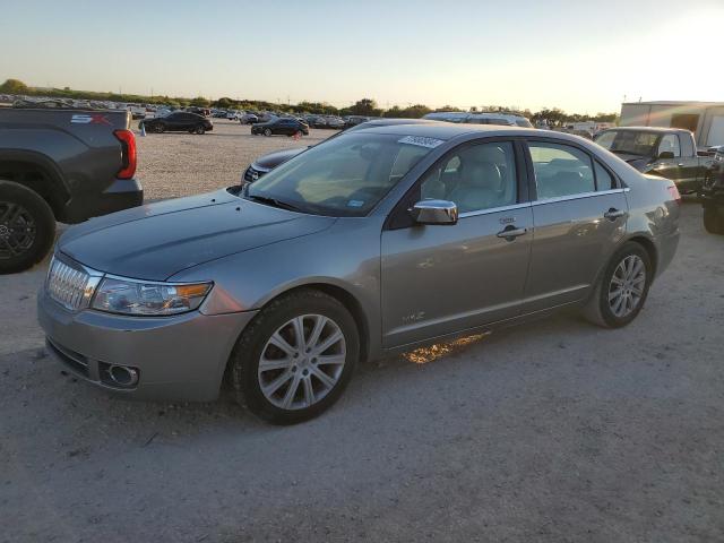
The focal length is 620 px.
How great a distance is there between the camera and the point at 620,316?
5109 millimetres

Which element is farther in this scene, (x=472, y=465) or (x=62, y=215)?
(x=62, y=215)

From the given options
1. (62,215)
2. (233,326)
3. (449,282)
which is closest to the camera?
(233,326)

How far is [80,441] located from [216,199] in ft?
5.90

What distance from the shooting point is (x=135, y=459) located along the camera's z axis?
306cm

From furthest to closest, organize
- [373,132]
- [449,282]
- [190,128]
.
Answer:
[190,128] → [373,132] → [449,282]

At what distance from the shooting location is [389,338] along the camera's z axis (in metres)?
3.74

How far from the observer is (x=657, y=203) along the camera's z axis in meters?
5.19

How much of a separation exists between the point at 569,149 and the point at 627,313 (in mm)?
1486

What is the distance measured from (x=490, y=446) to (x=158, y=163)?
634 inches

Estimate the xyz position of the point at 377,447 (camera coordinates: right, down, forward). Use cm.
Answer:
(8, 93, 326)

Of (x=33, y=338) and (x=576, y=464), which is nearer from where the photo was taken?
(x=576, y=464)

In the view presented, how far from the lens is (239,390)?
10.6 feet

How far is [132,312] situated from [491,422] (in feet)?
6.76

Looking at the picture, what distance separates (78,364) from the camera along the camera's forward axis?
3178mm

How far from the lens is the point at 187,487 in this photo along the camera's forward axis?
287 cm

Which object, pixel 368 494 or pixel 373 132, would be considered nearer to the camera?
pixel 368 494

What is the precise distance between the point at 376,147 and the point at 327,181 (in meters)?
0.44

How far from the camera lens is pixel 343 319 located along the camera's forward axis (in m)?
3.46

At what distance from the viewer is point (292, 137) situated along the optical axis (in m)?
41.3

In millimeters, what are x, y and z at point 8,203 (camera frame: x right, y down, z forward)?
(-3279, -635, 5746)

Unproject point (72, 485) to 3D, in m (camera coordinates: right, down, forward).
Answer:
(-1.32, 0.98, 2.83)

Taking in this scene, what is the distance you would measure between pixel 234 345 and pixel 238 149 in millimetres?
23222
